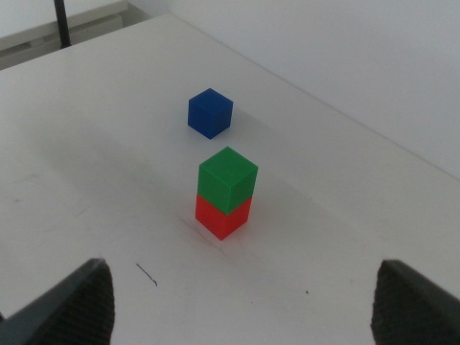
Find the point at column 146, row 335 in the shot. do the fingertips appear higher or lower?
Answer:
higher
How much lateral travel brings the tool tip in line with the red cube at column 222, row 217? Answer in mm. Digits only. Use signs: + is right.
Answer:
-9
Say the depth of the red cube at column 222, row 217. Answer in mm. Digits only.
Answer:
532
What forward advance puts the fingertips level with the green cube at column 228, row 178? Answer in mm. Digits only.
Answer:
363
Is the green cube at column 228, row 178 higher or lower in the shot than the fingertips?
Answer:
higher
